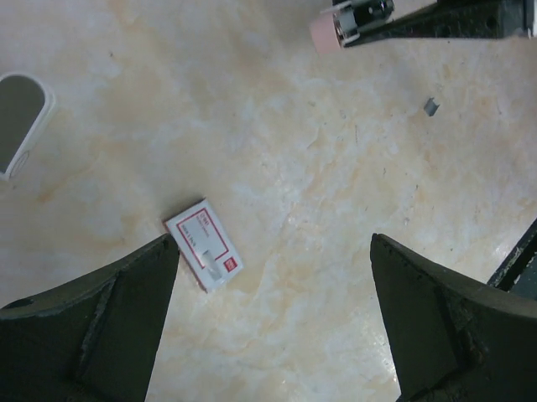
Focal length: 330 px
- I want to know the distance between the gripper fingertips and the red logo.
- around 13.5cm
